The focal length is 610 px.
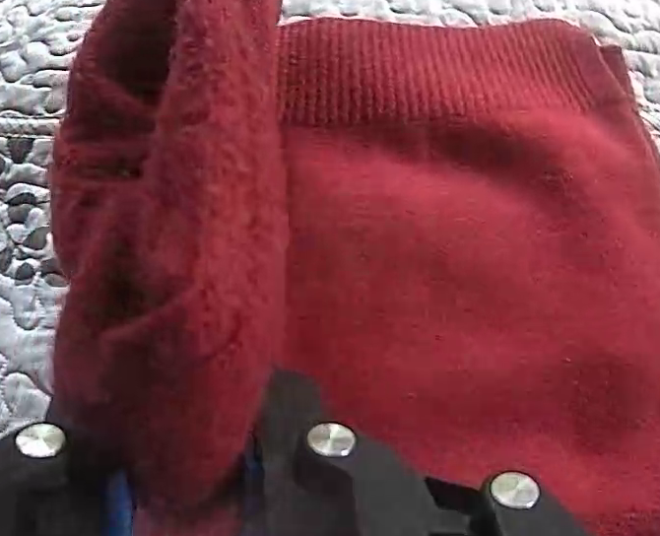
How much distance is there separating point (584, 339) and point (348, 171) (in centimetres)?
15.7

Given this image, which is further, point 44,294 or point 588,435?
point 44,294

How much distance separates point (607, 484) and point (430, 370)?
0.109m

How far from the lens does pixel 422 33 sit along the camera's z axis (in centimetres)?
35.1

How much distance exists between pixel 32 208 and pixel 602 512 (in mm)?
371

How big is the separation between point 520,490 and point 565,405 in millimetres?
214

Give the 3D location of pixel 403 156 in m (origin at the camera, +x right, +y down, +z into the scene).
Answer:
(0.042, -0.061, 0.334)

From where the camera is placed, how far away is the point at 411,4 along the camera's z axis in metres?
0.373

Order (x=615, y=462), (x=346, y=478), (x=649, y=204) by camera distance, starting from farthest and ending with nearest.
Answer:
1. (x=649, y=204)
2. (x=615, y=462)
3. (x=346, y=478)

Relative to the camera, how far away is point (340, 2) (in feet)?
1.247

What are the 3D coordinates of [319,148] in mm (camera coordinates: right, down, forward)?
(-5, -67, 336)

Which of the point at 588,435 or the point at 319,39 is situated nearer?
the point at 588,435

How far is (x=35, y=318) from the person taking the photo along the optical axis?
12.45 inches

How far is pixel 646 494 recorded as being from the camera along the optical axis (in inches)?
10.10

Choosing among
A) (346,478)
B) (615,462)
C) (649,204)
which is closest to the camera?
(346,478)

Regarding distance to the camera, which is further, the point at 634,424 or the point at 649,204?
the point at 649,204

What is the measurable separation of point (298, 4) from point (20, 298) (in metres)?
0.263

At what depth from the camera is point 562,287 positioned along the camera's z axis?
30.4 centimetres

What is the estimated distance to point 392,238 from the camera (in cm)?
31.0

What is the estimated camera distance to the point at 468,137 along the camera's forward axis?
33.1 cm

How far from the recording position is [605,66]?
0.337m

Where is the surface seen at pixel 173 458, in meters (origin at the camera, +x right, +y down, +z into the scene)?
(-0.022, 0.029, 0.087)

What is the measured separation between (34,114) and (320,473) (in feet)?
1.231
